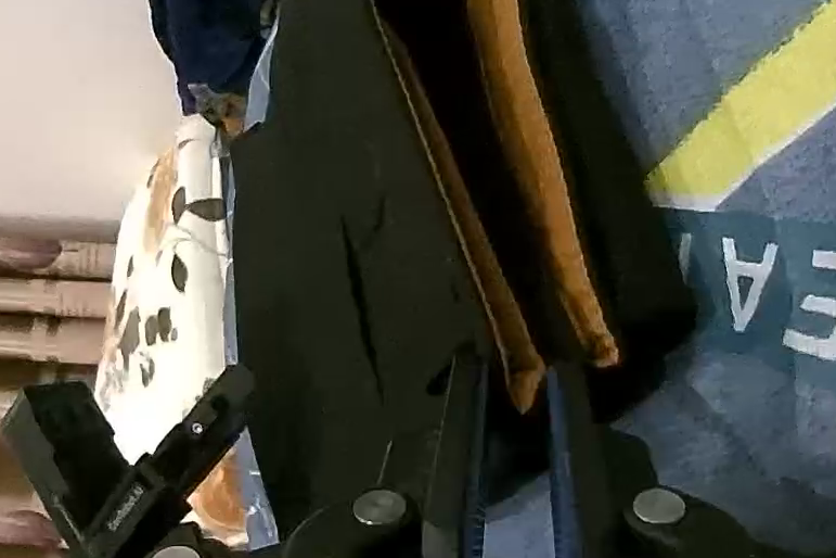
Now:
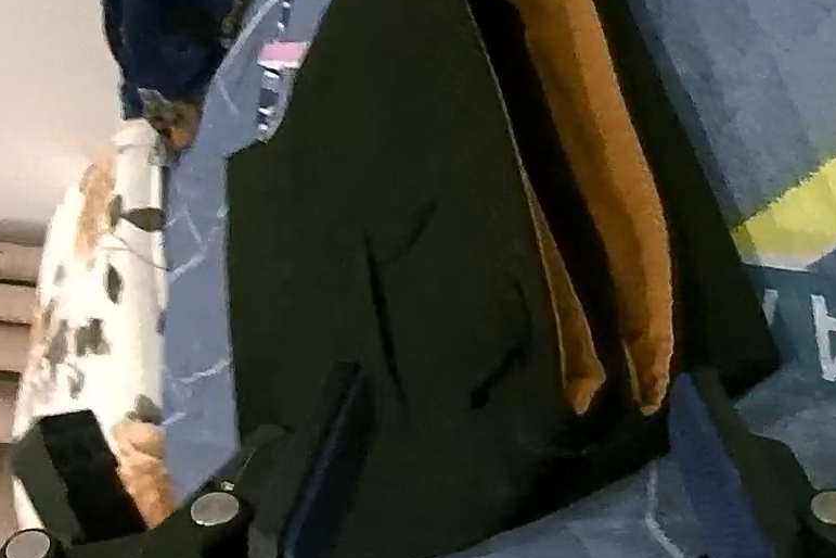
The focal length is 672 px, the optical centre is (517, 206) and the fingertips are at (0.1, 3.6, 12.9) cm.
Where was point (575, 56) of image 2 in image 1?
[494, 14]
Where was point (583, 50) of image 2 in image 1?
[499, 7]
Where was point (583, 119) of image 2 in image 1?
[502, 73]
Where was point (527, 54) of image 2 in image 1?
[467, 16]
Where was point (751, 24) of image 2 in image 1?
out of view
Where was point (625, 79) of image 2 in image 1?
[531, 32]
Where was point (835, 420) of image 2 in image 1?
[741, 376]
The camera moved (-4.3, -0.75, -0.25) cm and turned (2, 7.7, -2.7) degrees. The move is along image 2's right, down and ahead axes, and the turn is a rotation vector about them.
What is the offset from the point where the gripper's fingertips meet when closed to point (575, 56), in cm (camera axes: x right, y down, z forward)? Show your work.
Same point in image 1: (494, 14)
Lens distortion: small
Corrected for the turn = (494, 14) rotated by (-2, -7.7, 2.7) degrees = (412, 34)
Shift in x = 412 - 575 = -163 px
Pixels from centre = 412 - 517 = -105 px
Depth = (focal length · move right - pixels from centre · move ahead) / shift = (672 · (-4.3) - (-105) · (-0.25)) / (-163) = (-2889.6 - 26.25) / (-163) = -2915.85 / (-163) = 17.9 cm
Right of the camera = (x - centre x) · depth / focal length = (575 - 517) · 17.9 / 672 = 1.5 cm
Down from the camera = (y - centre y) · depth / focal length = (56 - 206) · 17.9 / 672 = -4.0 cm
Offset = (right, down, depth) - fingertips = (1.5, -4.0, 17.9) - (0.1, 3.6, 12.9) = (1.4, -7.6, 5.0) cm
Between the fingers? no
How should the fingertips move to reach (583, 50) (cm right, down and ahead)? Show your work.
Same point in image 1: (499, 7)
Lens distortion: small
Corrected for the turn = (499, 7) rotated by (-2, -7.7, 2.7) degrees = (417, 27)
Shift in x = 417 - 583 = -166 px
Pixels from centre = 417 - 517 = -100 px
Depth = (focal length · move right - pixels from centre · move ahead) / shift = (672 · (-4.3) - (-100) · (-0.25)) / (-166) = (-2889.6 - 25) / (-166) = -2914.6 / (-166) = 17.6 cm
Right of the camera = (x - centre x) · depth / focal length = (583 - 517) · 17.6 / 672 = 1.7 cm
Down from the camera = (y - centre y) · depth / focal length = (50 - 206) · 17.6 / 672 = -4.1 cm
Offset = (right, down, depth) - fingertips = (1.7, -4.1, 17.6) - (0.1, 3.6, 12.9) = (1.6, -7.7, 4.7) cm
Between the fingers? no
